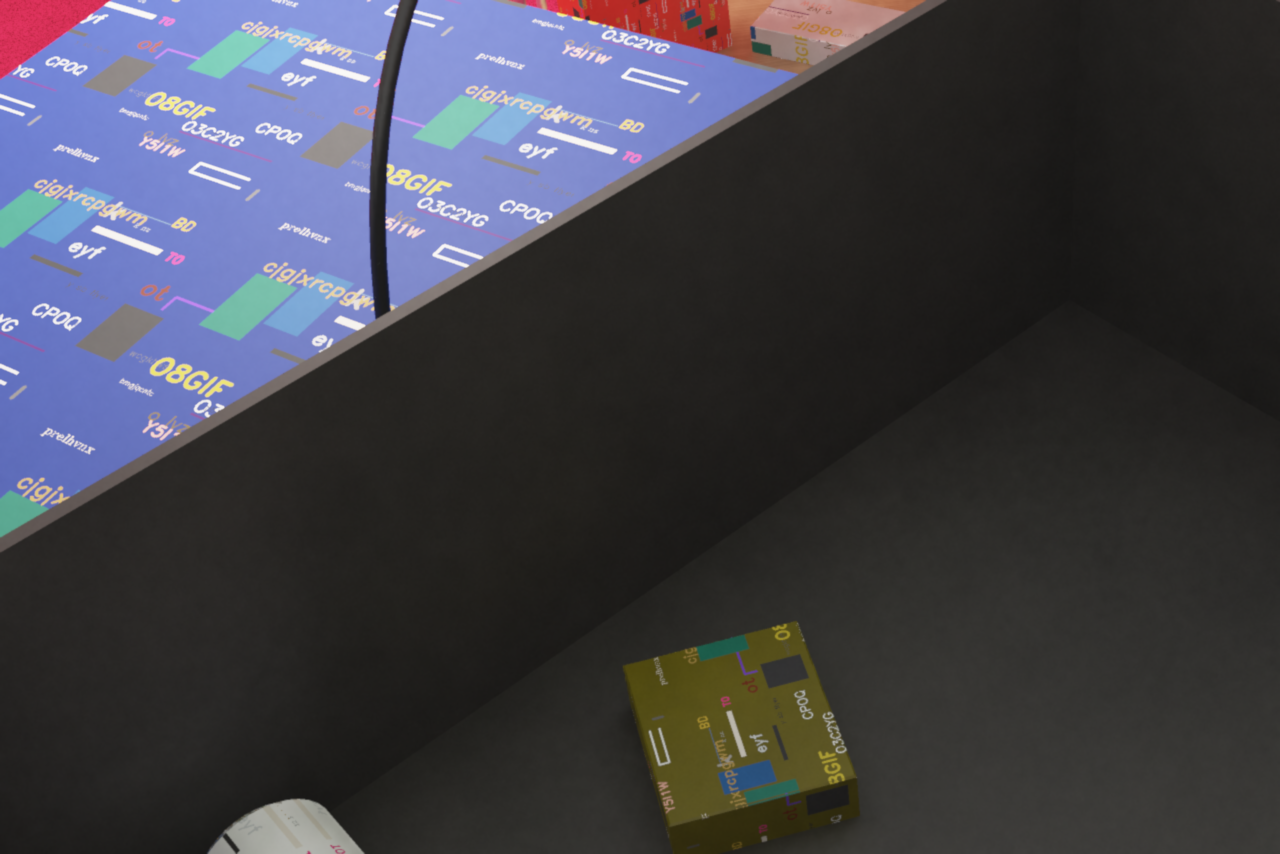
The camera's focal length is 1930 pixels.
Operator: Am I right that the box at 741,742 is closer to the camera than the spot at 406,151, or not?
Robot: Yes.
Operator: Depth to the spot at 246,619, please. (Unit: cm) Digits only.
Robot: 72.6
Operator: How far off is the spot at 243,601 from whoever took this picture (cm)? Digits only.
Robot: 72.1
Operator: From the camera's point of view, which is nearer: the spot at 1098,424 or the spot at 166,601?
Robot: spot at 166,601
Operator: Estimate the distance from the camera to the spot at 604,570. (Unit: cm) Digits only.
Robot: 85.2
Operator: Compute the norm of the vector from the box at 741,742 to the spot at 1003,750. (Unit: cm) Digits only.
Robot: 11.0
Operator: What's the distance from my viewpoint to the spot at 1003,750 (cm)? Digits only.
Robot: 79.4
